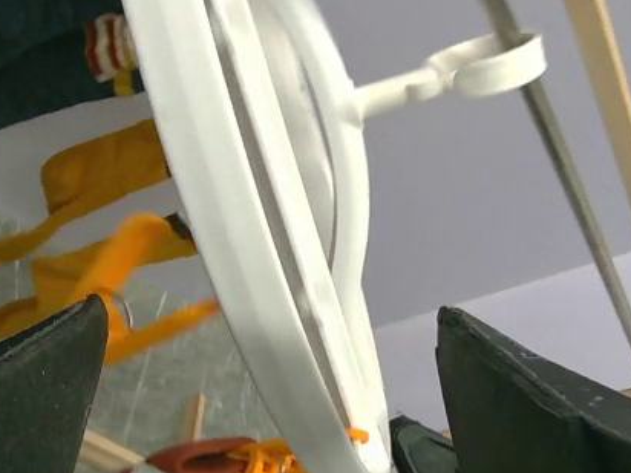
Question: Is the spot at pixel column 31, row 453 out past 5.2 cm from the camera?
Answer: yes

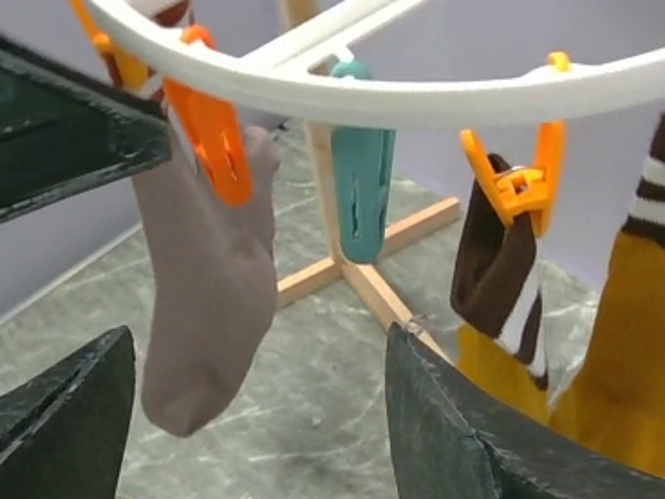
Question: Is the free teal clip at pixel column 362, row 187 out past 20 cm from the camera?
Answer: yes

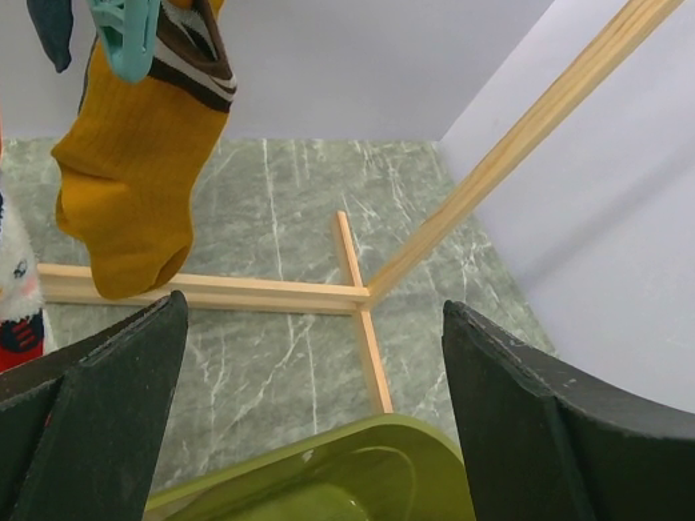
Question: Is the clipped mustard sock at pixel column 136, row 179 out past 20 cm from the camera?
Answer: yes

